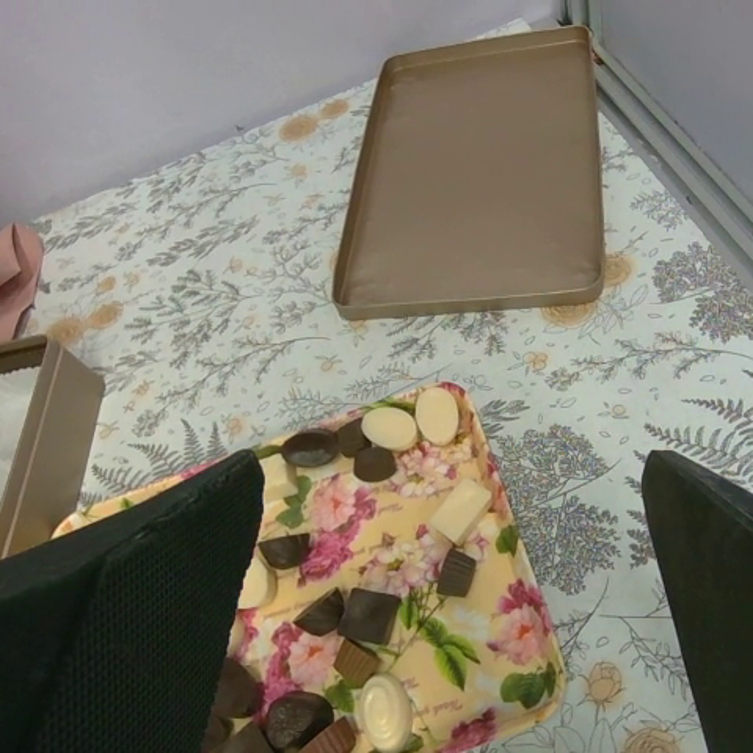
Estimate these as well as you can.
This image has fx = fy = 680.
Horizontally, the chocolate at (371, 607) is offset from the gripper to the left.
The forward offset of the flowered tray at (472, 654) from the gripper's fingertips along the tool axis is 4.0 centimetres.
The left-right offset of the flowered tray at (472, 654) with respect to the end effector is 0.9 centimetres to the right.
